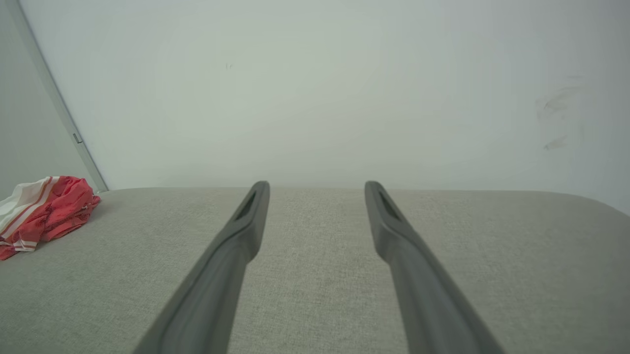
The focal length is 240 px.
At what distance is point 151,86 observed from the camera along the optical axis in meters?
0.697

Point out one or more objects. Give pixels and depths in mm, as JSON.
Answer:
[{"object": "pale vertical wall strip", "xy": [54, 98], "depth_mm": 761}]

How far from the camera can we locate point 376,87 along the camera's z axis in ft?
1.843

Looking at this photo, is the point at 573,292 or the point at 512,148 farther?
the point at 512,148

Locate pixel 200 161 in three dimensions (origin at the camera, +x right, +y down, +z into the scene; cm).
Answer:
(-36.1, -4.4, 76.3)

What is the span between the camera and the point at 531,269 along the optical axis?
249mm

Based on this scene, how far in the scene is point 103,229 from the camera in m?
0.411

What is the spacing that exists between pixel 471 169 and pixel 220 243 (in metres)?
0.661

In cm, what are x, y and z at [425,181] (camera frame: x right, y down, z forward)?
(29.1, 1.8, 62.3)

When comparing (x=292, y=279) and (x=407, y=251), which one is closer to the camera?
(x=407, y=251)

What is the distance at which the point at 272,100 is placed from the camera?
630 millimetres

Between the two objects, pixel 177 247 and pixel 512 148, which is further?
pixel 512 148

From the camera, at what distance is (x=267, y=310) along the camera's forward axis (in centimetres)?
23.7

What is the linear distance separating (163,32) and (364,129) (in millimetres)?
593

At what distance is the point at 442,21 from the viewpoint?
0.484 m

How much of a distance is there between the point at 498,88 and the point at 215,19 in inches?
26.64

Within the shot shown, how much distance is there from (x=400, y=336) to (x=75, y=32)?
3.595ft

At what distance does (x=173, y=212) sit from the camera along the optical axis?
44.5 cm
